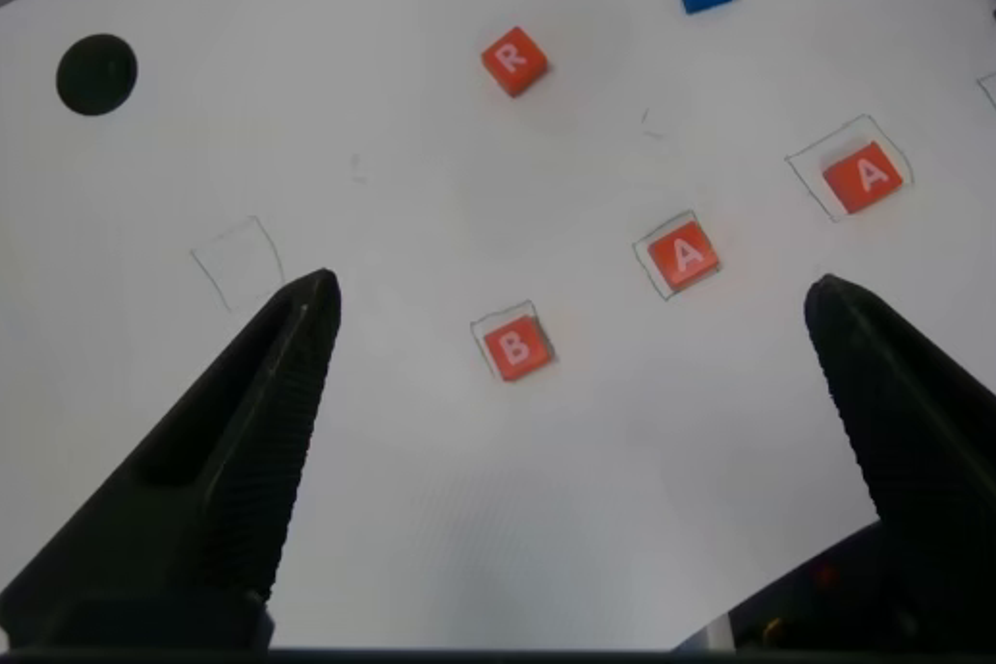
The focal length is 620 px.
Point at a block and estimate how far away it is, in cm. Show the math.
Position in the image: (517, 64)
Endpoints: (498, 40), (532, 82)
Span in the image = sqrt((532 - 498)^2 + (82 - 40)^2) = 54 px
Actual span: about 3.3 cm
Depth = focal length * actual span / span in the image = 620 * 3.3 / 54 = 37.9 cm
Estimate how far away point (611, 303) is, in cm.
37.5
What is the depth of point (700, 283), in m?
0.371
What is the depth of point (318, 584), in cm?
36.9
